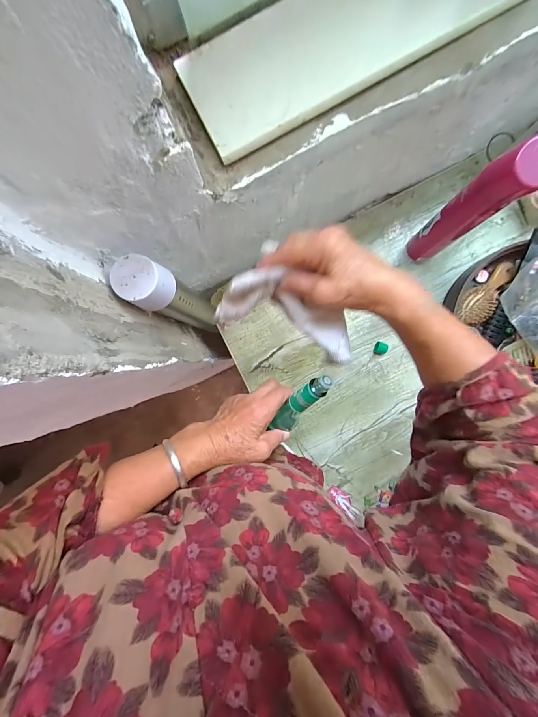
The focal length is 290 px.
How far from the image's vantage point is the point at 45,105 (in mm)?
162

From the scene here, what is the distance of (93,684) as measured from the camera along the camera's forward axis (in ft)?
0.510

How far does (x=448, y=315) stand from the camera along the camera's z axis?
26.6cm

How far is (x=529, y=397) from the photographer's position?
0.831ft

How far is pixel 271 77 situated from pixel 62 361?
32.8cm

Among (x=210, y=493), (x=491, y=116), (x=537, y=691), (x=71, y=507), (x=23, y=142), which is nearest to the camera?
(x=537, y=691)

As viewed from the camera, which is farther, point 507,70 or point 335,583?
point 507,70

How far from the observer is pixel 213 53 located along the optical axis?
294 millimetres

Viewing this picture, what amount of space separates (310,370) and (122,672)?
0.457 m

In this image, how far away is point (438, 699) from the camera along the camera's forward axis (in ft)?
0.487

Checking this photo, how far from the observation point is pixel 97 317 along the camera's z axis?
25.5cm

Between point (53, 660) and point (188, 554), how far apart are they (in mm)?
85

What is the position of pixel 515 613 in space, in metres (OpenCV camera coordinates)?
(0.143, 0.148, 0.170)

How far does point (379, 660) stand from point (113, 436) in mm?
1327

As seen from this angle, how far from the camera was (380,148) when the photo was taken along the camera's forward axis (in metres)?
0.372

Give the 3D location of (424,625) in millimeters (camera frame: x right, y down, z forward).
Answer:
(94, 162, 178)

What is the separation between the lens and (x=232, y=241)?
421mm

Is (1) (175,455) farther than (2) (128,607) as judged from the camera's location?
Yes

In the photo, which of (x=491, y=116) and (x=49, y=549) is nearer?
(x=49, y=549)

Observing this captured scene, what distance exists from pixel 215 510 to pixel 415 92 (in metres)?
0.465

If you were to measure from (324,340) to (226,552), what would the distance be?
0.702ft

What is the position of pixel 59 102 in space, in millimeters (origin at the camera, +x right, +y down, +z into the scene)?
(-117, -143, 163)

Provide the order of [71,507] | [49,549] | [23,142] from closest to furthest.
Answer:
[23,142] → [49,549] → [71,507]
